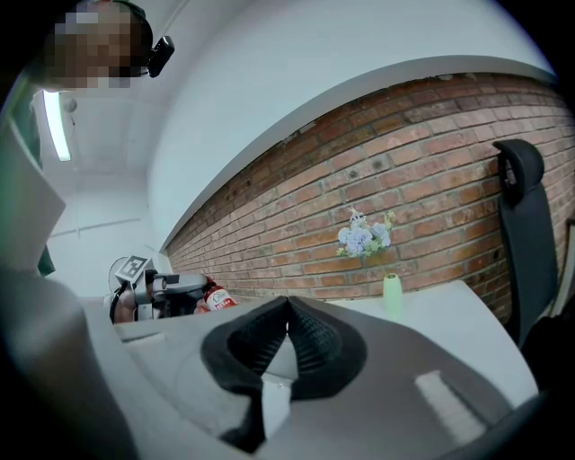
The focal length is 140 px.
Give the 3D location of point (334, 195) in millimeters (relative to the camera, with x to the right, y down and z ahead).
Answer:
(162, -116, 456)

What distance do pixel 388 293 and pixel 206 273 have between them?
132.0cm

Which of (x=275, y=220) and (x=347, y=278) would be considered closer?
(x=347, y=278)

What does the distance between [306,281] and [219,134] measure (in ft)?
2.532

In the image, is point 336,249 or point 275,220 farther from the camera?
point 275,220

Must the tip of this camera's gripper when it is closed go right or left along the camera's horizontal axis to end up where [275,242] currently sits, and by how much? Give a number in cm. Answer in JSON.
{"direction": "left", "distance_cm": 5.5}

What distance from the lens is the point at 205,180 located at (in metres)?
0.607

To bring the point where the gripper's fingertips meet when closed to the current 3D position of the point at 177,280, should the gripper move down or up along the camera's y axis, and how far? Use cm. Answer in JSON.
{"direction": "down", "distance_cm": 4.2}

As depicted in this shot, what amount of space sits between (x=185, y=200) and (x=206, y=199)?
17.7cm

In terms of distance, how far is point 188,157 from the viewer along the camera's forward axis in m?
0.690

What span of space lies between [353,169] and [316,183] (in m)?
0.140

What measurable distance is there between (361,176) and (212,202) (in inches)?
34.96

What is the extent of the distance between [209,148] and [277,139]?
35.8 centimetres

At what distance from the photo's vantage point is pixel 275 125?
0.378m

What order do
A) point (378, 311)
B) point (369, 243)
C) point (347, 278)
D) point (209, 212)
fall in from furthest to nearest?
point (209, 212)
point (347, 278)
point (378, 311)
point (369, 243)

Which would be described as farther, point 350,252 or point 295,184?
point 295,184

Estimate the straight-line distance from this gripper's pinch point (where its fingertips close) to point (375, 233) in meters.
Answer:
0.298

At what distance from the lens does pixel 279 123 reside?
0.376 m

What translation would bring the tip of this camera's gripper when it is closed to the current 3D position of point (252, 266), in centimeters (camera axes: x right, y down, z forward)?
(-19.3, 16.0, 62.2)

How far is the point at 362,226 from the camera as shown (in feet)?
1.026

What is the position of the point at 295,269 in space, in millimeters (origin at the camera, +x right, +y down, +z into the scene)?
(29, 186, 589)

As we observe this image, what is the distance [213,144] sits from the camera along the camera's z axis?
53.4cm

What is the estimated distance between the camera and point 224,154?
50.5 cm

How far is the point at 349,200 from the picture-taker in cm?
43.3

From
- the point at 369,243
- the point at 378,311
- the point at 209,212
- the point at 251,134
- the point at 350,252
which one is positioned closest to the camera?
the point at 369,243

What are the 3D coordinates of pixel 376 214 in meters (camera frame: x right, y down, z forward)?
(0.287, -0.046, 0.394)

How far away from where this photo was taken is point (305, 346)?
0.076 metres
